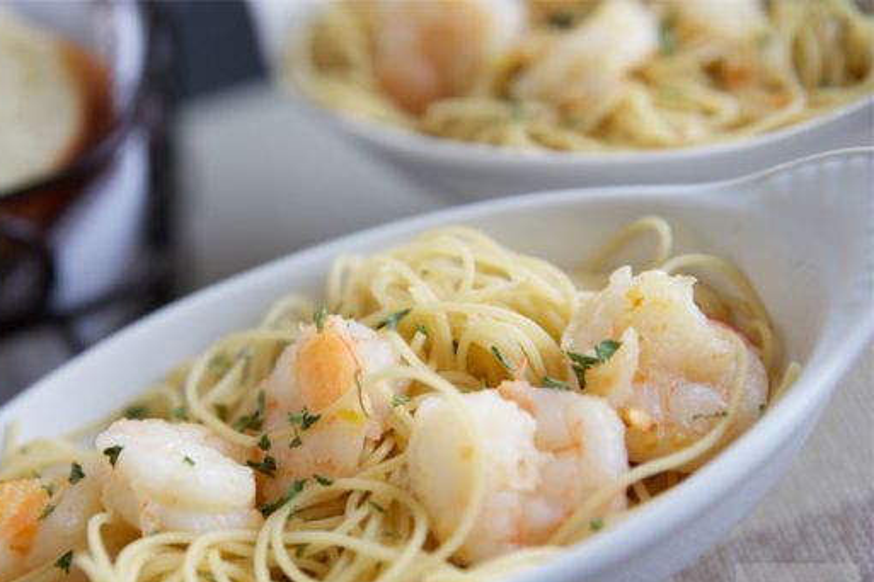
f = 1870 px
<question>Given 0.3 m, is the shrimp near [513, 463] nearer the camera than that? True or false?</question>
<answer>false</answer>
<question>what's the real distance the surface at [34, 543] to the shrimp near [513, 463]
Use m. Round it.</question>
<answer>about 0.11 m</answer>
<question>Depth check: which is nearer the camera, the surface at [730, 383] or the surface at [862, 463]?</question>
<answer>the surface at [730, 383]</answer>
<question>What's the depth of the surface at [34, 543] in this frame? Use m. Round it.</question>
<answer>about 0.40 m</answer>
